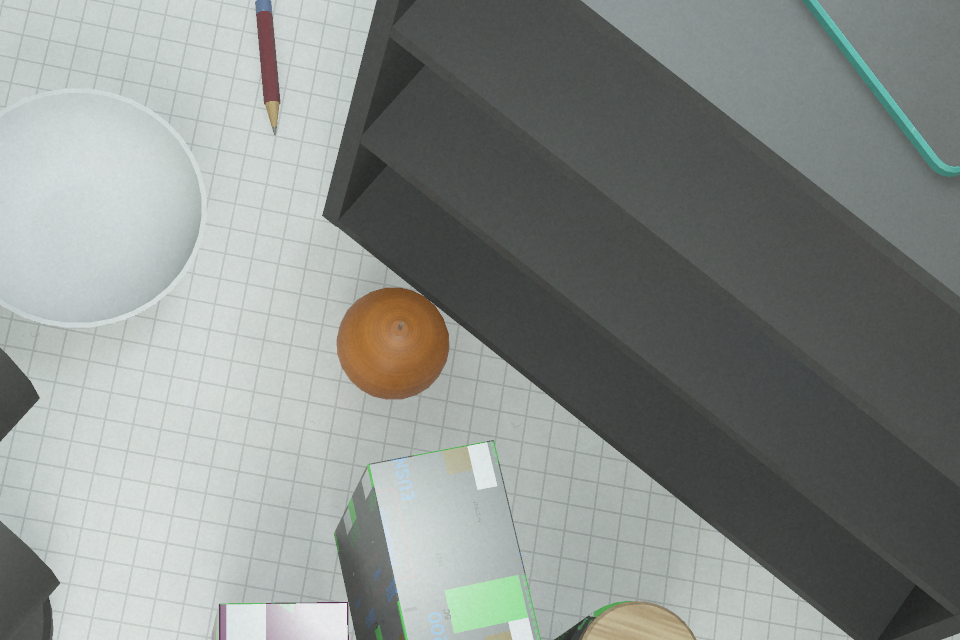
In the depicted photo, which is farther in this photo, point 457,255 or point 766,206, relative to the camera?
point 457,255

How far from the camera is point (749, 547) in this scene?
121.0 centimetres

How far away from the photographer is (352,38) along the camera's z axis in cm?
128.1

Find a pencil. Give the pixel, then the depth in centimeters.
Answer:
(268, 60), 125.5 centimeters

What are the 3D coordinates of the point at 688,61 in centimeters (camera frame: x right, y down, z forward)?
(8.8, -10.9, 82.9)

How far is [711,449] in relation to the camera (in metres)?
1.23

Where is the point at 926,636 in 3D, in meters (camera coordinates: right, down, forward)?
(0.258, 0.183, 1.133)

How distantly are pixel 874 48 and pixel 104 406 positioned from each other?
0.55 metres

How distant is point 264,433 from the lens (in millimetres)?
1194

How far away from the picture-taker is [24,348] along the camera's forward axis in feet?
3.89

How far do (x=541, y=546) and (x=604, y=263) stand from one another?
0.661 feet

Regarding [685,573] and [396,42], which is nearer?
[396,42]

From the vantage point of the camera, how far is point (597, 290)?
109.3cm

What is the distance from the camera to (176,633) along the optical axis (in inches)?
45.27

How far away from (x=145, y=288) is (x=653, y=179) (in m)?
0.37

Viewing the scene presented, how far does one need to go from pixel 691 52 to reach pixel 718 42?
13 millimetres

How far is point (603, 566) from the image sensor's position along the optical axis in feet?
3.95

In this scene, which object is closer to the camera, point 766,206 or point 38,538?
point 766,206
